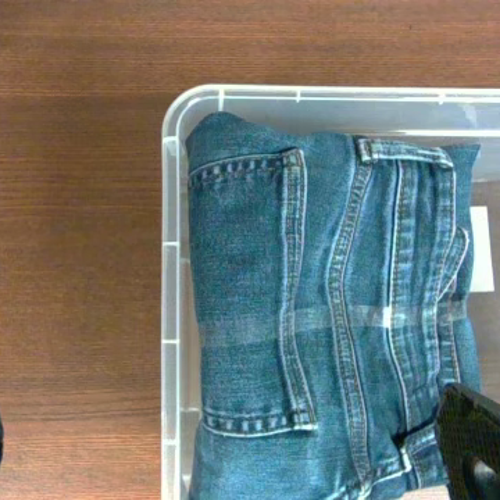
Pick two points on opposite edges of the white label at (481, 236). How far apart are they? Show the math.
True size ≈ 7.3 cm
Endpoints: (481, 206), (481, 290)
Apparent size = 290 - 206 = 84 px
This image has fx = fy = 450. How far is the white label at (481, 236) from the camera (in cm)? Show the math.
Distance = focal length × true size / apparent size = 450 × 7.3 / 84 = 39.1 cm
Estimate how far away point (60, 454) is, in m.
0.357
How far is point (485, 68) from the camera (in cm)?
40.5
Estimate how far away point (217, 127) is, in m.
0.243
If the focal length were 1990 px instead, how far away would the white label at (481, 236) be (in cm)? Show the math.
Distance = focal length × true size / apparent size = 1990 × 7.3 / 84 = 172.9 cm
